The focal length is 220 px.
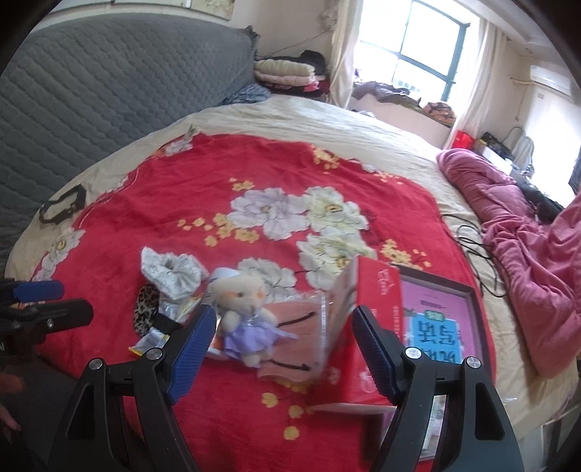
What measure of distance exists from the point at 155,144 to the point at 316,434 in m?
0.833

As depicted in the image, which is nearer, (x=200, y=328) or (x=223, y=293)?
(x=200, y=328)

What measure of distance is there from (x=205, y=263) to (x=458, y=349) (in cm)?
44.6

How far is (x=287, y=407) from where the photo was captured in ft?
0.670

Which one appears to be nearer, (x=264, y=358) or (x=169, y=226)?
(x=264, y=358)

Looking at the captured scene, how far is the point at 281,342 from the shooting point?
236 mm

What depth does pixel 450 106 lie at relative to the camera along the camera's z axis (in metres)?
1.866

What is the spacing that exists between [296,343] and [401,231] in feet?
1.232

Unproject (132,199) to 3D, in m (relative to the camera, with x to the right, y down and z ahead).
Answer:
(-0.321, -0.103, 0.382)

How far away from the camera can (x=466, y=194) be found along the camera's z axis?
71.8cm

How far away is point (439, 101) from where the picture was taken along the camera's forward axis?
190.3cm

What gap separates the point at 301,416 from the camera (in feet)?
0.645

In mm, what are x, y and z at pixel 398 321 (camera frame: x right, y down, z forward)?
(125, 80, 216)

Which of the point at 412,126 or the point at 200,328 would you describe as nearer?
the point at 200,328

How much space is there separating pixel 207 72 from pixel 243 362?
1.351 meters

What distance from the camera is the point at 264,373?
0.225m

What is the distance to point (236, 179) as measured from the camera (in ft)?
1.652

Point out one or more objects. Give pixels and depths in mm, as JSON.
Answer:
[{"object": "plush bear", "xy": [242, 309], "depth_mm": 222}, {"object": "red box", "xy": [378, 309], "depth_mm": 221}]
